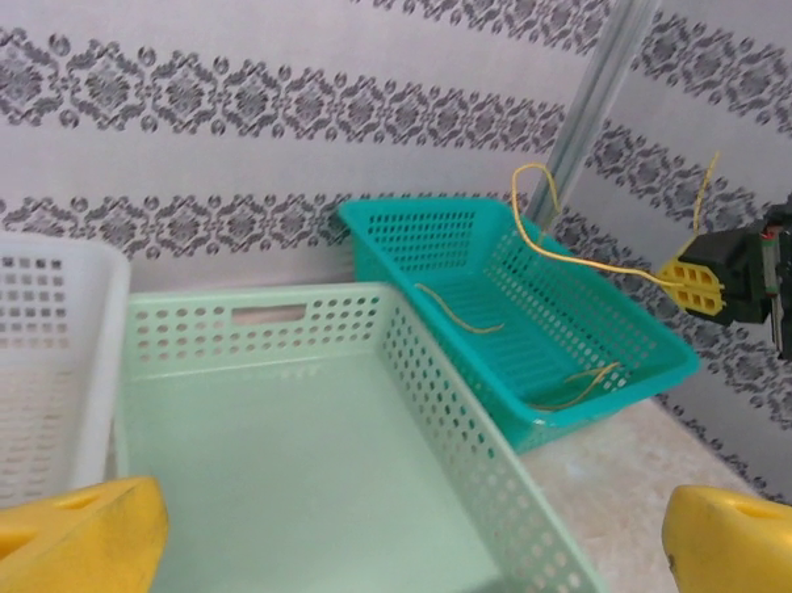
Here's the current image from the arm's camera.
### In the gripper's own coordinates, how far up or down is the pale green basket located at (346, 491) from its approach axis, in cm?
23.1 centimeters down.

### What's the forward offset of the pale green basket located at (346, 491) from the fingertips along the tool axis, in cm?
23.9 centimeters.

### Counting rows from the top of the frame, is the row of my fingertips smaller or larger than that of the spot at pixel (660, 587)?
Smaller.

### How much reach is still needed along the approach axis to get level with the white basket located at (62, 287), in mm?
306 millimeters.

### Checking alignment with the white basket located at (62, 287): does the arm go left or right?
Left.

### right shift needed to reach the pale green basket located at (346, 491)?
No.

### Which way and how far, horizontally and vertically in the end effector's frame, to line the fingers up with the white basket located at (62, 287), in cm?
28.2 centimeters left and 8.5 centimeters down.

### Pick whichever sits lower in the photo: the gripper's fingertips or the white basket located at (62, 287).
The gripper's fingertips.

